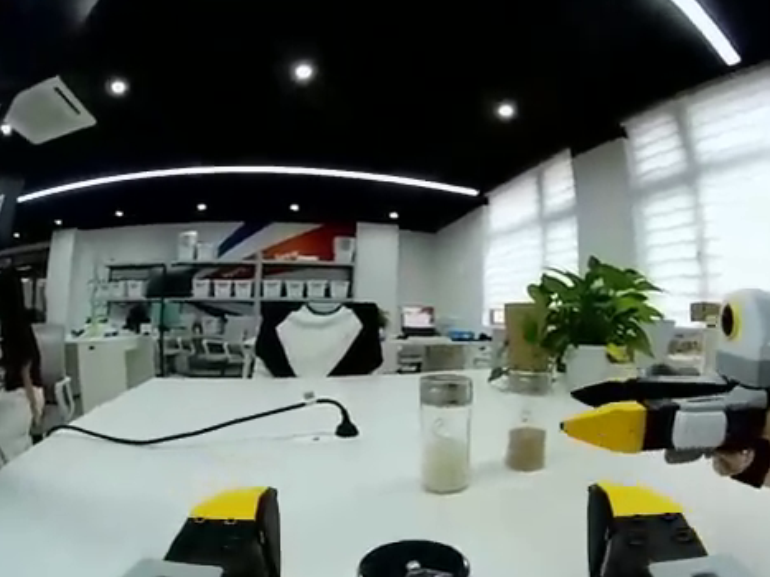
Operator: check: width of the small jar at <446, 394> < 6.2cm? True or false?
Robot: True
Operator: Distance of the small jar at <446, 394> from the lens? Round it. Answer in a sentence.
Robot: The depth at the small jar at <446, 394> is 33cm.
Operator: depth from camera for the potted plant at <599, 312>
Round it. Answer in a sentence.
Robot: The z-distance from the camera to the potted plant at <599, 312> is 81cm.
